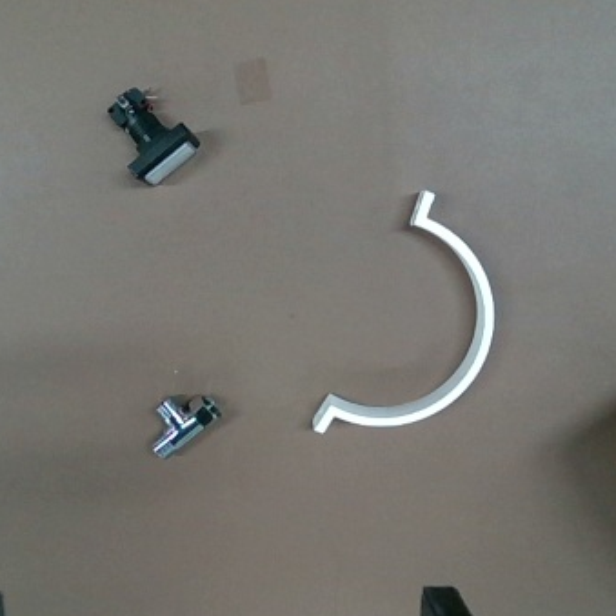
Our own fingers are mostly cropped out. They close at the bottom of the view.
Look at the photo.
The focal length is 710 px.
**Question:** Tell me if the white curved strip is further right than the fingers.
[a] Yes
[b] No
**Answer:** [a]

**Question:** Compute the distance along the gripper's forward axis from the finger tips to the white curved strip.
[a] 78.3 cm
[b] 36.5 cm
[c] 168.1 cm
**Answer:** [b]

